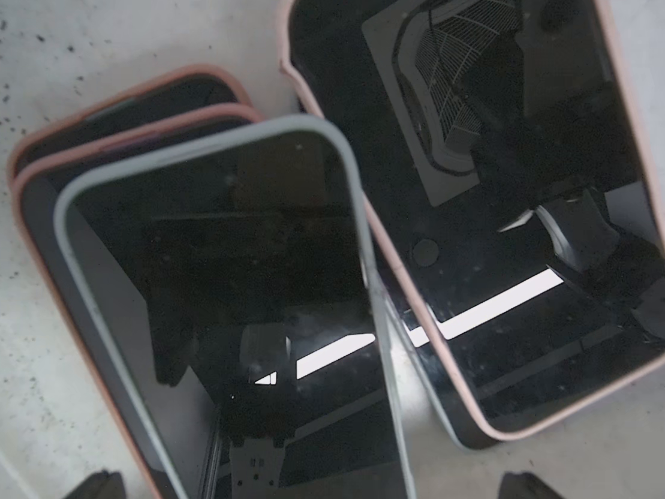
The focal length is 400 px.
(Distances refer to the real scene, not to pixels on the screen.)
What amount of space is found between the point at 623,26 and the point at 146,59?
13.5 cm

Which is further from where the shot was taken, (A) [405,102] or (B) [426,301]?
(B) [426,301]

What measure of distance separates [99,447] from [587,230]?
183mm

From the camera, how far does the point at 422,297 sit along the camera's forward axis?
0.421 feet

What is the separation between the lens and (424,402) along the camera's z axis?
161 mm

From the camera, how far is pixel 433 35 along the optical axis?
0.105 m

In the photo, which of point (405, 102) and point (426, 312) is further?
point (426, 312)

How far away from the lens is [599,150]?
0.392ft

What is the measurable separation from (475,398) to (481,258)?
0.047m

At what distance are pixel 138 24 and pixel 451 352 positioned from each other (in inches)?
5.13

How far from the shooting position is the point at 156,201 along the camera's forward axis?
95 mm

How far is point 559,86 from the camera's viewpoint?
11.3 centimetres

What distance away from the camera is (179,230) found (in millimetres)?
99

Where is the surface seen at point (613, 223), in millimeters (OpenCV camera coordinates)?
(82, -7, 127)

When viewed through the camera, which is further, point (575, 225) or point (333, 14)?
point (575, 225)

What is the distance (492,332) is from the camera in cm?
13.5

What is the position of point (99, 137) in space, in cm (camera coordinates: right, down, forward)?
(-6.3, -2.8, 10.3)
